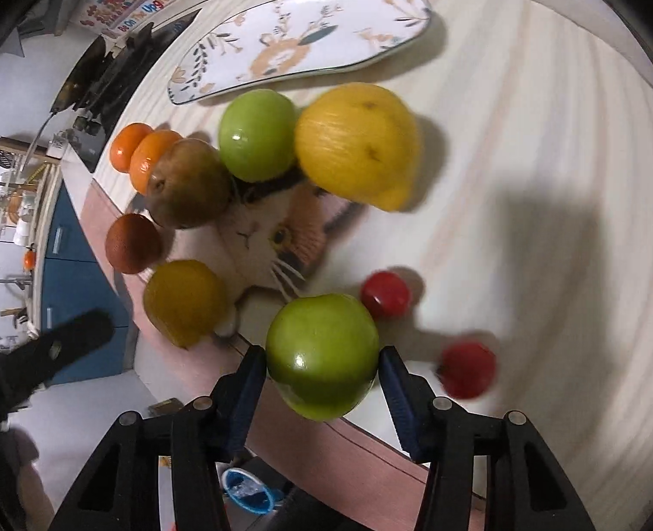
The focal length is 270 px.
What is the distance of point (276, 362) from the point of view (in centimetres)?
10.3

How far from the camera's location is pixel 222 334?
180 mm

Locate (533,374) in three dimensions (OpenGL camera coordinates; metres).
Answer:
(0.119, -0.059, -0.108)

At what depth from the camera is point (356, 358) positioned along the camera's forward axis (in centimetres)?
10.0

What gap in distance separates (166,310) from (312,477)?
15.2 centimetres

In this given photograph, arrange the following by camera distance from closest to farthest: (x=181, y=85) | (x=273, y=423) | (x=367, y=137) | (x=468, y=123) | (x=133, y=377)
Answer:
(x=367, y=137), (x=468, y=123), (x=273, y=423), (x=181, y=85), (x=133, y=377)

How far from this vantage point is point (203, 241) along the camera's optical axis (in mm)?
196

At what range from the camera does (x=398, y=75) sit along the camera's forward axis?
15.5 cm

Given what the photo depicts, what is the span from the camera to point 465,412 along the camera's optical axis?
0.064m

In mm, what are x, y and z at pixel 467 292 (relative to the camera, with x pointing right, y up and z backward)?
(76, -13, -129)

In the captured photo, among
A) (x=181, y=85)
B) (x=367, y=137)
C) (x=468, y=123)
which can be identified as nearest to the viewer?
(x=367, y=137)

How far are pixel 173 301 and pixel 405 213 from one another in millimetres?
145

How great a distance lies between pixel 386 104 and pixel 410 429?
122 millimetres

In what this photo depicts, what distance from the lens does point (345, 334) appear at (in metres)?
0.101

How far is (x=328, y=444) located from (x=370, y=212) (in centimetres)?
14.9

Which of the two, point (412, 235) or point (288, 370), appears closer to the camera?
point (288, 370)

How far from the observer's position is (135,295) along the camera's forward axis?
0.752 feet

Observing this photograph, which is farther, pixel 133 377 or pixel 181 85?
pixel 133 377

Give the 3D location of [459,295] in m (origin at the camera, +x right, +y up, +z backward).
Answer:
(0.072, -0.015, -0.131)

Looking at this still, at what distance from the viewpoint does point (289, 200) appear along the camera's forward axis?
0.172 metres

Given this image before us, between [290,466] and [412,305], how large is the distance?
0.473ft

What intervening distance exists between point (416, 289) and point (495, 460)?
9.8 centimetres

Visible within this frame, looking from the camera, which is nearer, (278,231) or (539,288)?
(539,288)
